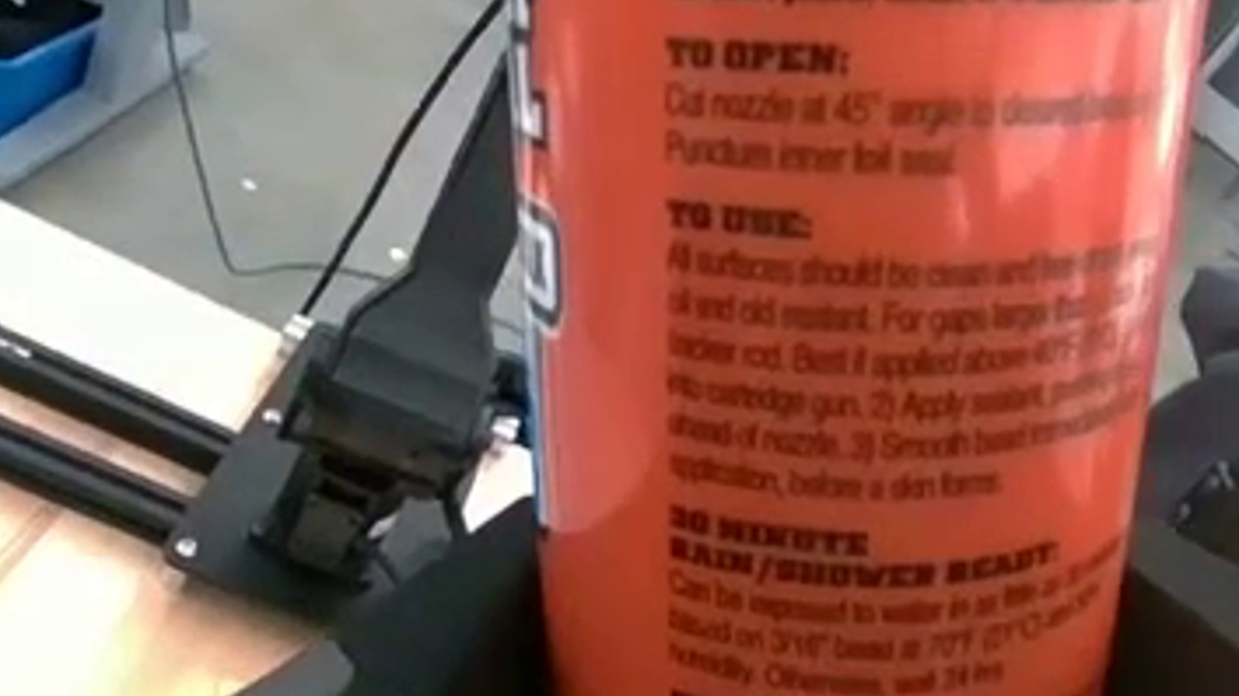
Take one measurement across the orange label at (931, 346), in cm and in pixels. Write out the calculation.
Actual size ≈ 4.3 cm
Endpoints: (537, 346), (1156, 346)
Apparent size = 1156 − 537 = 619 px
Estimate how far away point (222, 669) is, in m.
0.523
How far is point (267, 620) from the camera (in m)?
0.556
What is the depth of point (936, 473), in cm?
7.1
